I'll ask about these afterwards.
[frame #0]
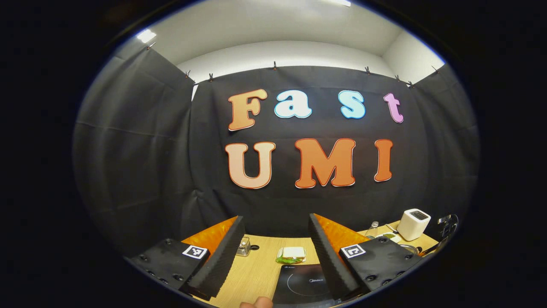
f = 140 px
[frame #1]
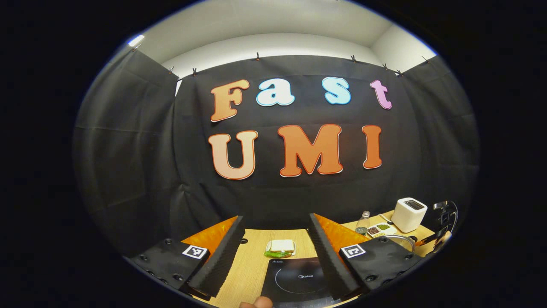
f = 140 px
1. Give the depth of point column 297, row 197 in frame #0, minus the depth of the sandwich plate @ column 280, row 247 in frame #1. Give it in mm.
289mm.
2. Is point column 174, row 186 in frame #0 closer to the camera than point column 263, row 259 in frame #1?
No.
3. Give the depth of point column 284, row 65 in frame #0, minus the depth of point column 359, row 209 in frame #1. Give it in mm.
170mm.
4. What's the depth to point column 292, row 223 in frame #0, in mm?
768mm.
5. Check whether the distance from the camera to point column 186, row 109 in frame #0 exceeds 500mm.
Yes.
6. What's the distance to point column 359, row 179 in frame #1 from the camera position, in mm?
728mm.
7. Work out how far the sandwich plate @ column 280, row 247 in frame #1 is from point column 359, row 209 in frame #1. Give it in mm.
609mm.
